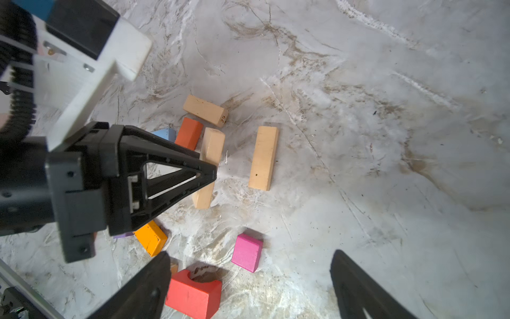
Which side of the pink block at x=248, y=246 is the inner side, facing the orange block at x=151, y=236, in the image, left or right? Answer: left
If a crop box centered on the pink block at x=248, y=246 were slid until it was centered on the orange block at x=151, y=236, would it slide left or right? Answer: left
If pixels are streamed from the bottom row upward, does the orange block at x=151, y=236 arrive after the red block at x=194, y=298? Answer: yes
